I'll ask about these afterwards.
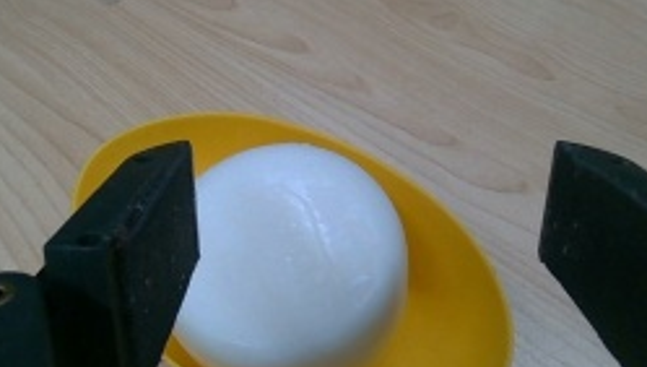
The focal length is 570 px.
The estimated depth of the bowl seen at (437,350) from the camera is fifteen centimetres.
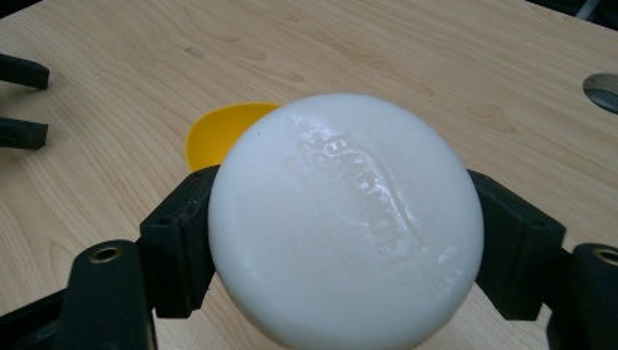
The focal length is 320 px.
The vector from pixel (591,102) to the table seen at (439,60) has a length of twelve centimetres.
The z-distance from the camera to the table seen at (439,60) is twenty-eight centimetres.
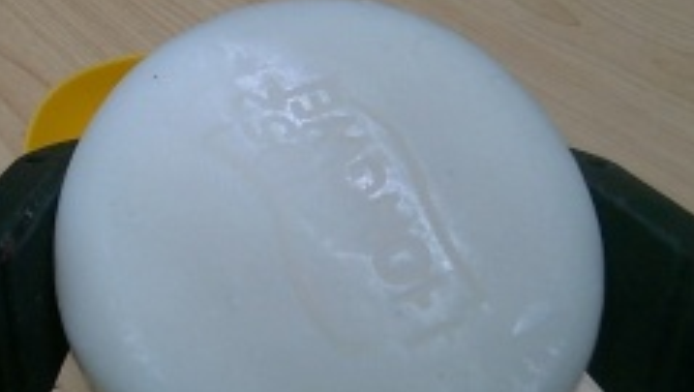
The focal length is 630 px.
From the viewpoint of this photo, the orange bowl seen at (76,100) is fifteen centimetres away.
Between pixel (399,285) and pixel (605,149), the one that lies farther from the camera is pixel (605,149).
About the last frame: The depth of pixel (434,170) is seven centimetres.
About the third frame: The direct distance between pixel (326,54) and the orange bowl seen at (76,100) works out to ten centimetres.
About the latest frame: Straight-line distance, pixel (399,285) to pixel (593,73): nineteen centimetres.
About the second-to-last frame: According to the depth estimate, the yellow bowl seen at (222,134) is nineteen centimetres from the camera.
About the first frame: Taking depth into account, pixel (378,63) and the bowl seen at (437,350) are fifteen centimetres apart.
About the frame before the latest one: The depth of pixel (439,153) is eight centimetres.
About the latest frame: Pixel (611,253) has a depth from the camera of eight centimetres.
